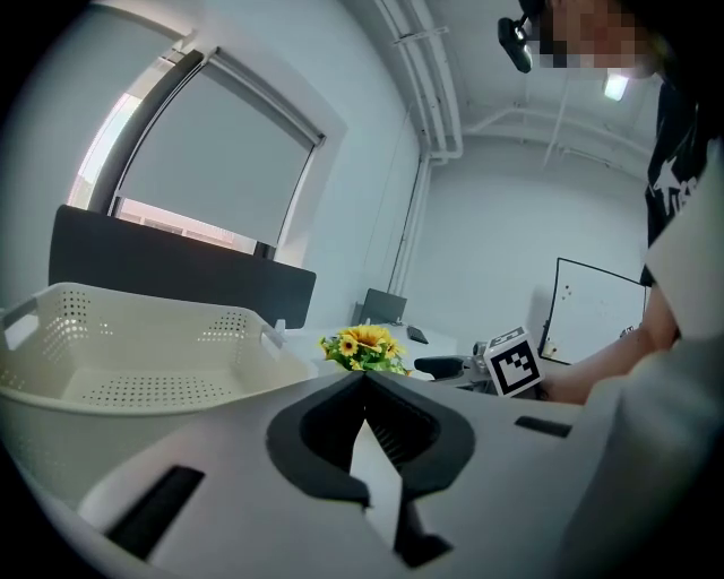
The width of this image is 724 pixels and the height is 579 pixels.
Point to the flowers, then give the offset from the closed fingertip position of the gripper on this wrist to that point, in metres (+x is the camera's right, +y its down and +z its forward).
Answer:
[364,346], offset (0.000, 0.054, 0.201)

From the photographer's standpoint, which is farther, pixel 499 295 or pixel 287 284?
pixel 499 295

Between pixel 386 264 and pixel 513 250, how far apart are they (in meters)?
1.316

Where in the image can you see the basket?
(136,351)

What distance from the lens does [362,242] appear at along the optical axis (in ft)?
3.431

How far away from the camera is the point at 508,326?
1.326 m

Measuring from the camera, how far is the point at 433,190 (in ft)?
5.725

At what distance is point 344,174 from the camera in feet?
2.484

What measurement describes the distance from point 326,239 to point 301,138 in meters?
0.570

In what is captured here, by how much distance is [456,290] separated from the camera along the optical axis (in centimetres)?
157.0

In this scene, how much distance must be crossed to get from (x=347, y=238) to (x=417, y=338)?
0.765 metres

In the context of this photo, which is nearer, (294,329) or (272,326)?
(272,326)

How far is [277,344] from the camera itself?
0.230 meters

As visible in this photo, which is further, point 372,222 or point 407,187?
point 407,187

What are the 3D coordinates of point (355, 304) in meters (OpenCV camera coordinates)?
(-0.034, 0.104, 1.158)

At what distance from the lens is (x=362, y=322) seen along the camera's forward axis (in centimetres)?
105.0

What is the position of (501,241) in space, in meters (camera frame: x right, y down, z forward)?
(1.423, -0.488, 1.410)

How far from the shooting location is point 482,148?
151.0 centimetres

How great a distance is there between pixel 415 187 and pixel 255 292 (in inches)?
71.49
